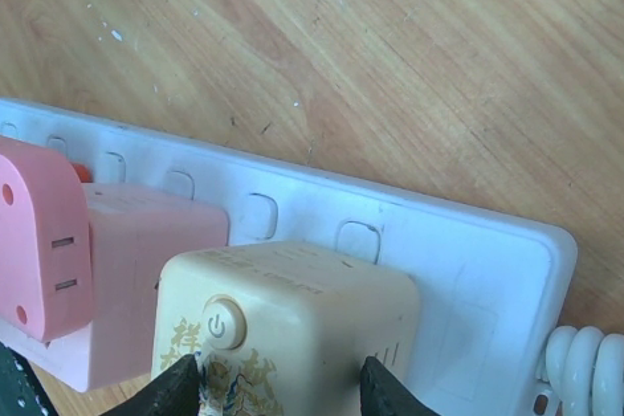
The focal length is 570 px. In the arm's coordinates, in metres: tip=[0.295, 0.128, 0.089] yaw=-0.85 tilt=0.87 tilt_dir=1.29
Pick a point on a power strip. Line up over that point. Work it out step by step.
Power strip: pixel (465, 262)
Where the gripper would land: (282, 368)
Gap right in the picture ~ 0.034 m
Gap up in the picture ~ 0.026 m
Picture right, in the arm's axes = (cos(yaw), sin(yaw)) = (cos(-0.85), sin(-0.85)) = (0.660, -0.751)
Picture up, in the arm's axes = (-sin(yaw), cos(yaw)) = (0.751, 0.660)
Move = gap right * picture right + gap up * picture up = 0.034 * (0.660, -0.751) + 0.026 * (0.751, 0.660) = (0.042, -0.008) m
New position = tip + move = (0.295, 0.128) + (0.042, -0.008) = (0.337, 0.120) m
Distance to move = sqrt(0.042**2 + (-0.008)**2) = 0.043 m
Lined up to begin with (within 0.02 m)? 0.043 >= 0.02, so no
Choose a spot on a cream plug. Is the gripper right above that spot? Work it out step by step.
Cream plug: pixel (285, 363)
Where the gripper would land: (282, 368)
Gap right in the picture ~ 0.011 m
Gap up in the picture ~ 0.006 m
Picture right, in the arm's axes = (cos(yaw), sin(yaw)) = (cos(-0.85), sin(-0.85)) = (0.660, -0.751)
Picture up, in the arm's axes = (-sin(yaw), cos(yaw)) = (0.751, 0.660)
Move = gap right * picture right + gap up * picture up = 0.011 * (0.660, -0.751) + 0.006 * (0.751, 0.660) = (0.012, -0.004) m
New position = tip + move = (0.295, 0.128) + (0.012, -0.004) = (0.307, 0.124) m
Distance to move = sqrt(0.012**2 + (-0.004)**2) = 0.013 m
Lined up (within 0.02 m)? 0.013 < 0.02, so yes
